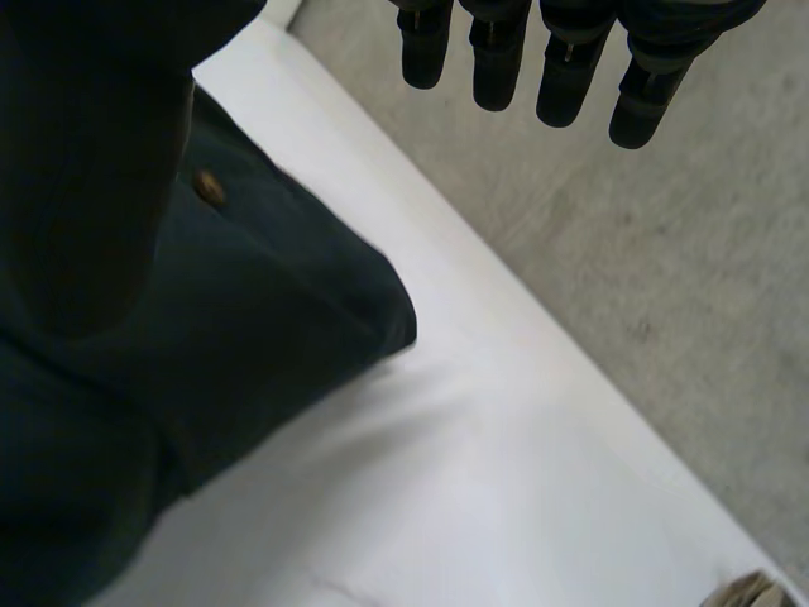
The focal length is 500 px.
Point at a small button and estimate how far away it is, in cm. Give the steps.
Position in the image: (209, 189)
Endpoints: (194, 174), (223, 202)
Apparent span = sqrt((223 - 194)**2 + (202 - 174)**2) = 40 px
Real span ~ 1.6 cm
Depth = focal length * real span / apparent span = 500 * 1.6 / 40 = 20.0 cm
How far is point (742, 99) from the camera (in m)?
0.534
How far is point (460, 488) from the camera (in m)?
0.283
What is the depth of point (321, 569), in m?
0.196
